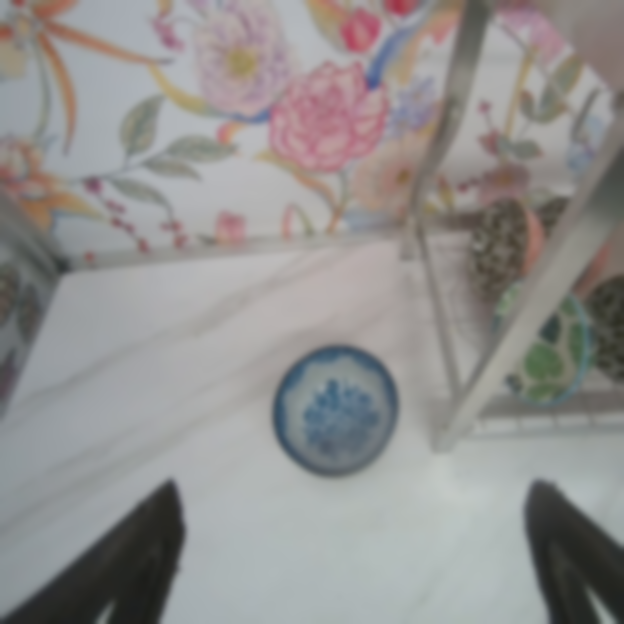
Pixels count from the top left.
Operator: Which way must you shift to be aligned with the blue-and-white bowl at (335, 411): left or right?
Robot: left
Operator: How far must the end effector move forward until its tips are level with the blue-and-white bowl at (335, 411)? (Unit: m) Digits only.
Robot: 0.221
